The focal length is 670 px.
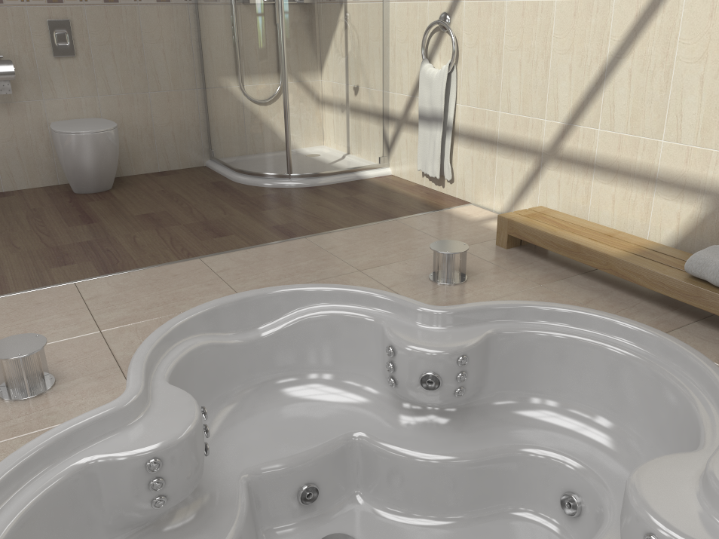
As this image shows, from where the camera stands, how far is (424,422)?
7.66 feet

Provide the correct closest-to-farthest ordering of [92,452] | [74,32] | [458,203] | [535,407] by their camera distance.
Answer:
[92,452], [535,407], [458,203], [74,32]

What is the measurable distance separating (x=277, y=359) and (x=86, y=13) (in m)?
2.58

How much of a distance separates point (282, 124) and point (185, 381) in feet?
6.69

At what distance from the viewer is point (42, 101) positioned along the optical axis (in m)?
3.88

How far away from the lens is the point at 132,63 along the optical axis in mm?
4065

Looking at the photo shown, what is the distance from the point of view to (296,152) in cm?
390

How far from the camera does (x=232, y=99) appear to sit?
3941 mm

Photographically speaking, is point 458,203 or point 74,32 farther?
point 74,32

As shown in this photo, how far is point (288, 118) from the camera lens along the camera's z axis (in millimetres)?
3821

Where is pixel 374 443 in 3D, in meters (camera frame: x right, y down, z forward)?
(0.05, 0.60, 2.29)

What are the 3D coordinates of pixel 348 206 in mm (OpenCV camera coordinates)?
(-58, -331, 3543)

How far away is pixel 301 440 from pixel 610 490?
1.00m

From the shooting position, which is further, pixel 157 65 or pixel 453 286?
pixel 157 65

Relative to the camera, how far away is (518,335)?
2302 mm

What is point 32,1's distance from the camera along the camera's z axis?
12.1ft

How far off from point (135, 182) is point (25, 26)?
1.02 metres

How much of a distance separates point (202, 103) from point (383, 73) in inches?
48.4

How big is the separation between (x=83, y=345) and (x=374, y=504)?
1.11m

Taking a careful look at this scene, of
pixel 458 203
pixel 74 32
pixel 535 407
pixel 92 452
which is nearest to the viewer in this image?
pixel 92 452

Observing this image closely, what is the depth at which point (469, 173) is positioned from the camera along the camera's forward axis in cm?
355

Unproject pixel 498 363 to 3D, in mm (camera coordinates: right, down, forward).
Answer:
(488, 330, 2339)

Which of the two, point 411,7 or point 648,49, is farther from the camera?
point 411,7
